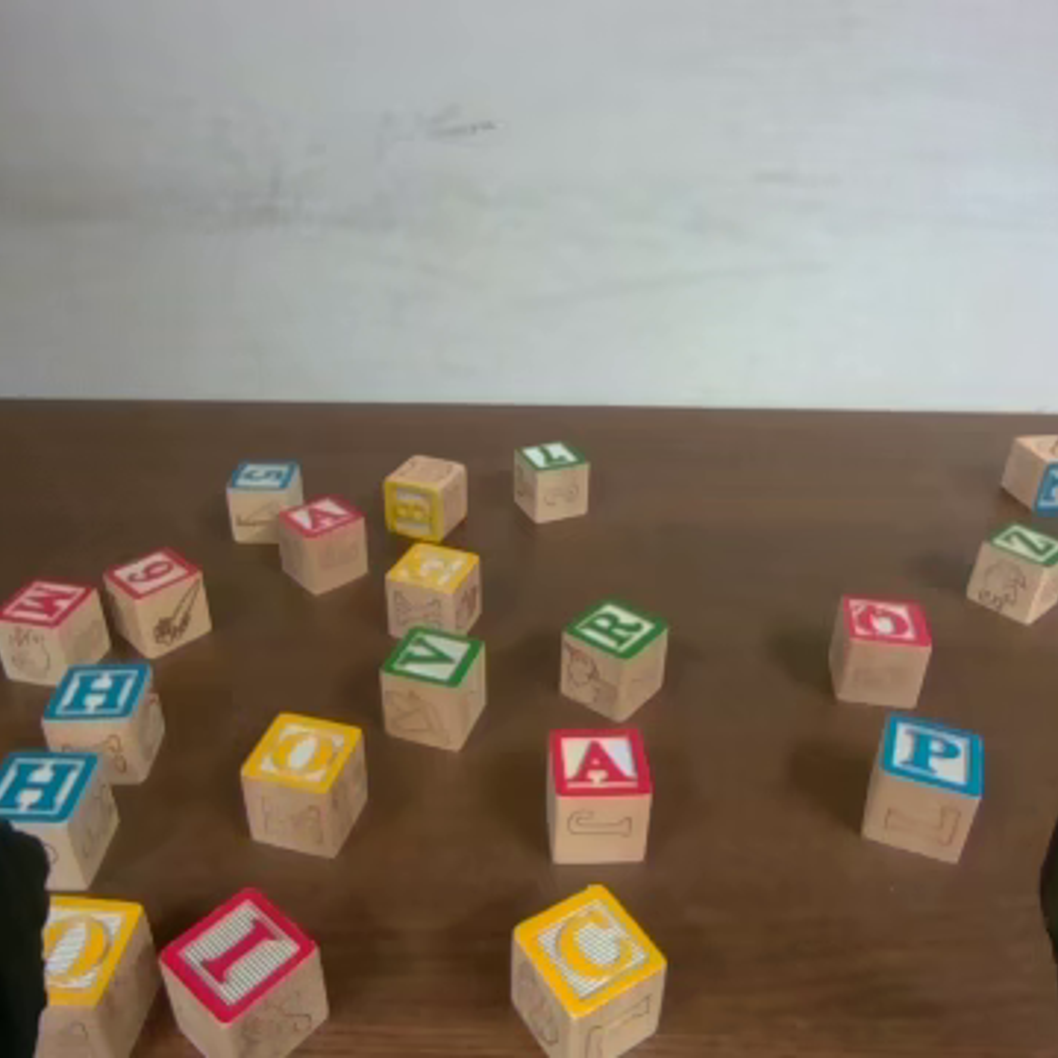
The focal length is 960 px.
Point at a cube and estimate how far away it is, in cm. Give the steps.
Pixel: (930, 765)
Edge pixels: (908, 847), (943, 726)
Span in pixels = sqrt((943 - 908)^2 + (847 - 726)^2) = 126 px
Actual span: about 4.1 cm
Distance = focal length * actual span / span in pixels = 960 * 4.1 / 126 = 31.2 cm
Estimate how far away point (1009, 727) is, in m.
0.363
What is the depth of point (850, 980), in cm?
27.2
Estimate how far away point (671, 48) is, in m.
0.517
